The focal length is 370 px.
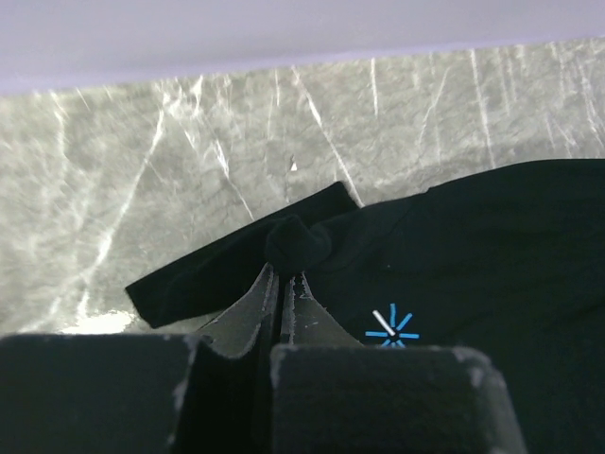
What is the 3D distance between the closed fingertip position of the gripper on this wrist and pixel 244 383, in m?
0.099

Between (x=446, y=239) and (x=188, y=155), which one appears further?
(x=446, y=239)

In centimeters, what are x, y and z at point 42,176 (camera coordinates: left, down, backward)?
(17.5, -3.6, -24.7)

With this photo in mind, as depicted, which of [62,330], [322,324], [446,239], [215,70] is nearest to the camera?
[322,324]

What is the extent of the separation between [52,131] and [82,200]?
0.053 metres

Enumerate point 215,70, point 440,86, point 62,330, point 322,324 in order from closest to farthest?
point 322,324 < point 62,330 < point 215,70 < point 440,86

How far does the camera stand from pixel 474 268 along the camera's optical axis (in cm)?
35.1

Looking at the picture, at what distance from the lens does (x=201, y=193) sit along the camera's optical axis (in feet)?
0.935

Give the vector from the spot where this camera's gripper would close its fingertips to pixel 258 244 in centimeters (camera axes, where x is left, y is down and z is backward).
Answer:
(2.7, -0.6, -13.4)

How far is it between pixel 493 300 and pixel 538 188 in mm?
122

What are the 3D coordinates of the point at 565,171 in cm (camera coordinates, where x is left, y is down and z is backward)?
(-26.8, -5.8, -37.1)

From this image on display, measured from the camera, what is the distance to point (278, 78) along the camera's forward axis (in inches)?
12.99

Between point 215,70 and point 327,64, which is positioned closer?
point 215,70

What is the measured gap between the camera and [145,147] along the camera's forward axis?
27.5cm

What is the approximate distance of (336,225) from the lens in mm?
315

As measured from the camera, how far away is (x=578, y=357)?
364mm

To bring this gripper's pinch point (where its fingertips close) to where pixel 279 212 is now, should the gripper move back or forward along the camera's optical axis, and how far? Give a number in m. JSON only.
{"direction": "forward", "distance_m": 0.155}

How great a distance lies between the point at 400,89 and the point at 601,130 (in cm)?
33.8

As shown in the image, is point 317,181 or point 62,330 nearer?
point 62,330

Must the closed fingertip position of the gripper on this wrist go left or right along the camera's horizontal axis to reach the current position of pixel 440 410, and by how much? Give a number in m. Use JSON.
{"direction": "right", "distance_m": 0.017}

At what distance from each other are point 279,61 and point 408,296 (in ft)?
0.793

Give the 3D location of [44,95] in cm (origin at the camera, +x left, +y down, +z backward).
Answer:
(18.0, -9.4, -25.7)

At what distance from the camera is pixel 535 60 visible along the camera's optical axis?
1.579 feet

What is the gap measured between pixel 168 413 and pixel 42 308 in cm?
25.5

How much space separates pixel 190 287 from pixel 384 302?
6.59 inches

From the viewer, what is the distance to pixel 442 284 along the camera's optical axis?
13.44 inches

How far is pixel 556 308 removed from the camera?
366 mm
